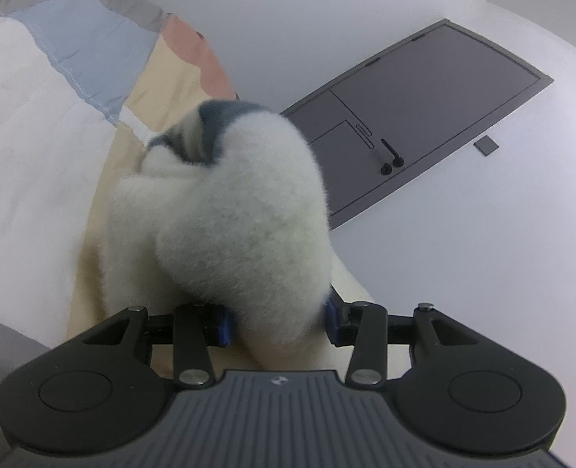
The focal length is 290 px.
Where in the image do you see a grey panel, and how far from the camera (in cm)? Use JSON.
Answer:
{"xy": [417, 126], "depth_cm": 117.4}

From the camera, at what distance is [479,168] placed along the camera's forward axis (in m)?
0.958

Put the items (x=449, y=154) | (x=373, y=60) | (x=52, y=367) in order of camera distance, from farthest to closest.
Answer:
(x=373, y=60), (x=449, y=154), (x=52, y=367)

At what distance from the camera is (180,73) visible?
298mm

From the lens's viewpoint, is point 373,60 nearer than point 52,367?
No

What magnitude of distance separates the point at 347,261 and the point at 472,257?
48.0 cm

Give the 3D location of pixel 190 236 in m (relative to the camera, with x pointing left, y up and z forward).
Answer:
(0.032, -0.001, 0.092)

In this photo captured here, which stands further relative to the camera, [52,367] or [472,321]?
[472,321]

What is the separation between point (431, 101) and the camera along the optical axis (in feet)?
3.889

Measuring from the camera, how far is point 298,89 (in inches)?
63.22

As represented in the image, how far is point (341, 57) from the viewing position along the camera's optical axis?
149.4 centimetres

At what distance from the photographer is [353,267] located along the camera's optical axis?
3.562 feet

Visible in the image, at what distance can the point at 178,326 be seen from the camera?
0.084 metres

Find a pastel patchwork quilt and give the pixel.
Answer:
(86, 64)

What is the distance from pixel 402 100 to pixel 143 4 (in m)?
1.296

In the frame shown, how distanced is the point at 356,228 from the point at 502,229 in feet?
1.905

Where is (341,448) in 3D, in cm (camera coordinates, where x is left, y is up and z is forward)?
(-1.0, -3.8, 4.1)

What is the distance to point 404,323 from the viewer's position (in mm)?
95

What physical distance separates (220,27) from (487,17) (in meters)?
1.802
